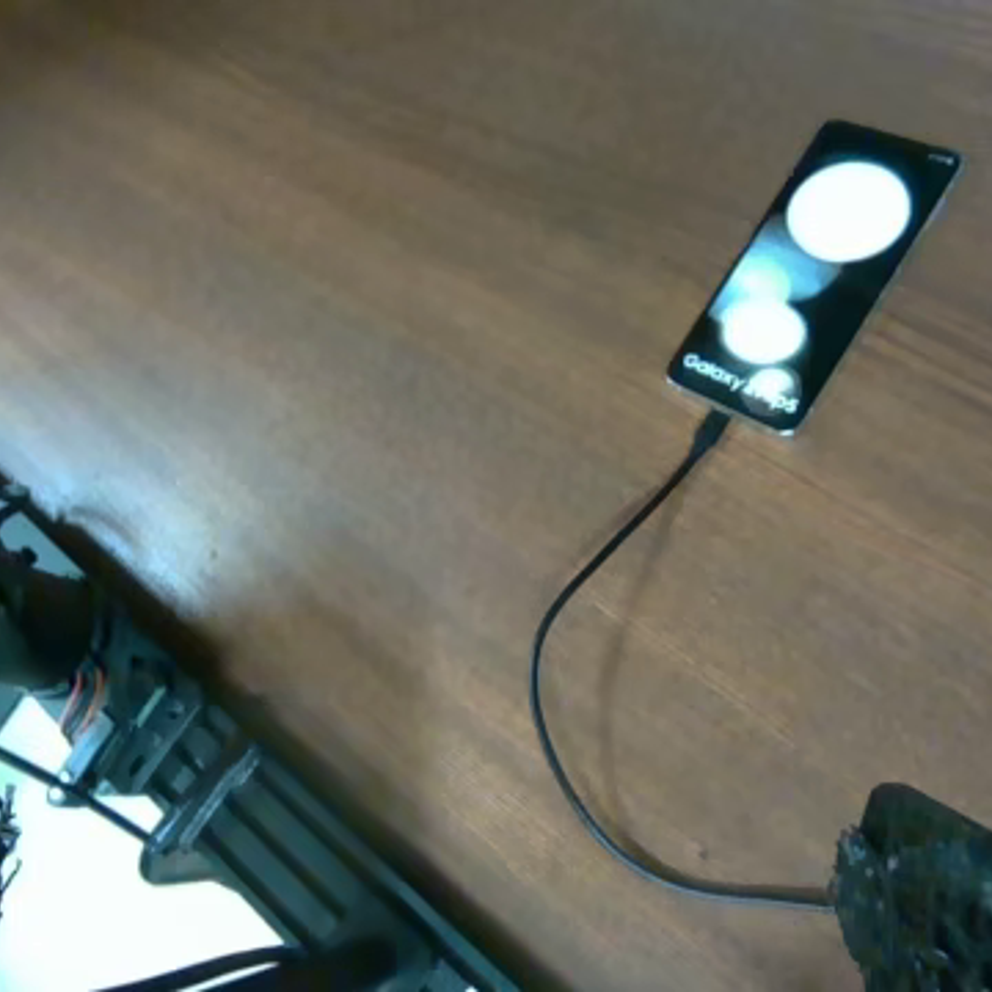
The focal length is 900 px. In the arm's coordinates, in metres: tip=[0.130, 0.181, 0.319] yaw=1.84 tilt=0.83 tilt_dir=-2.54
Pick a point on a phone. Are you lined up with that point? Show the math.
Phone: at (861, 197)
Going straight down, the gripper lands at: (690, 816)
Offset right in the picture ~ 0.107 m
Offset up in the picture ~ 0.291 m
Picture right, in the arm's axes = (cos(yaw), sin(yaw)) = (cos(1.84), sin(1.84)) = (-0.266, 0.964)
Picture up, in the arm's axes = (-sin(yaw), cos(yaw)) = (-0.964, -0.266)
Move = offset right * picture right + offset up * picture up = 0.107 * (-0.266, 0.964) + 0.291 * (-0.964, -0.266) = (-0.309, 0.026) m
New position = tip + move = (0.130, 0.181) + (-0.309, 0.026) = (-0.179, 0.207) m
Length of the move = sqrt((-0.309)**2 + 0.026**2) = 0.310 m
Lined up (within 0.02 m)? 0.310 >= 0.02, so no
